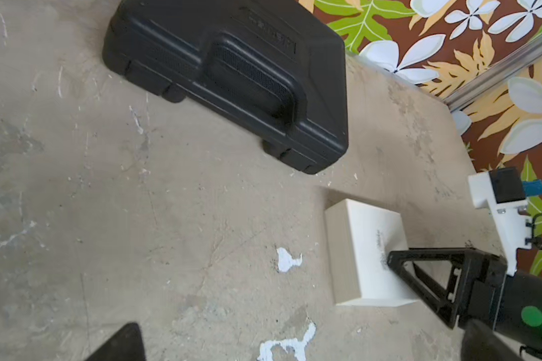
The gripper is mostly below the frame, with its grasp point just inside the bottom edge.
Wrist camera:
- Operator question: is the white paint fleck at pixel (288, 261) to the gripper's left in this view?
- yes
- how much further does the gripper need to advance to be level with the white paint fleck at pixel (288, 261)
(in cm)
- 17.5cm
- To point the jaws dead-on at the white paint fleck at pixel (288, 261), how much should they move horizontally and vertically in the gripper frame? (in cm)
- left: 1.8cm, down: 13.8cm
